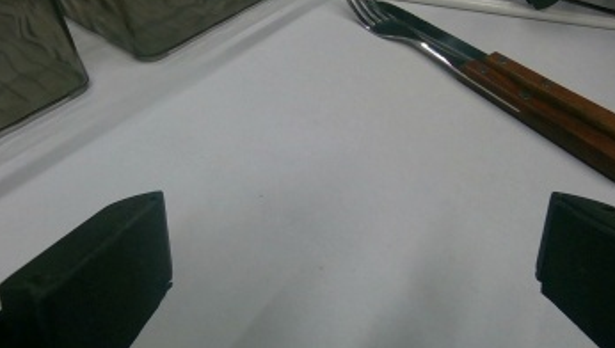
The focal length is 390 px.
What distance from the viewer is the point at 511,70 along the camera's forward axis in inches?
8.29

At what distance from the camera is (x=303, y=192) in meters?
0.166

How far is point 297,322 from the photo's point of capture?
0.131 meters

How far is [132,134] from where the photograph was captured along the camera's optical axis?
0.592 feet

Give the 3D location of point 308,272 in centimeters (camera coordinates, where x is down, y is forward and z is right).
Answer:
(3.7, 14.3, 0.0)

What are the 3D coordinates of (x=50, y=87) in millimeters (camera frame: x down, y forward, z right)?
(-40, 181, -119)

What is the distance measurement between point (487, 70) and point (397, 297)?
14.6 centimetres

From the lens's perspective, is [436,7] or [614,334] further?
[436,7]

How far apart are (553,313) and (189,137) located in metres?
0.167

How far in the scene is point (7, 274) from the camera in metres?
0.135

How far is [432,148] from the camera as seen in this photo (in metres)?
0.188

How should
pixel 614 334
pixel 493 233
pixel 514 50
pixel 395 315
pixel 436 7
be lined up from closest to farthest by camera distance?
pixel 614 334 → pixel 395 315 → pixel 493 233 → pixel 514 50 → pixel 436 7

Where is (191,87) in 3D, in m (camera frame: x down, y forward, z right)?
(-0.045, 0.203, -0.061)

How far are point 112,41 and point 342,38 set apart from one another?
0.435 feet

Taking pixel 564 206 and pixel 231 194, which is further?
pixel 231 194

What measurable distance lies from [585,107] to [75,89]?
256 mm

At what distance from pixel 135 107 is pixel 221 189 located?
0.220ft

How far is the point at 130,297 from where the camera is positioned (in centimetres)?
7.0

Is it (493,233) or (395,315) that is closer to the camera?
(395,315)

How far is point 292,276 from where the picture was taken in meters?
0.141

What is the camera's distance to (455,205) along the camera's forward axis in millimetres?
167

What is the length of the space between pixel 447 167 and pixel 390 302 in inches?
2.94

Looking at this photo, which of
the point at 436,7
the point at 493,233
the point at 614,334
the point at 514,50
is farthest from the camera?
the point at 436,7
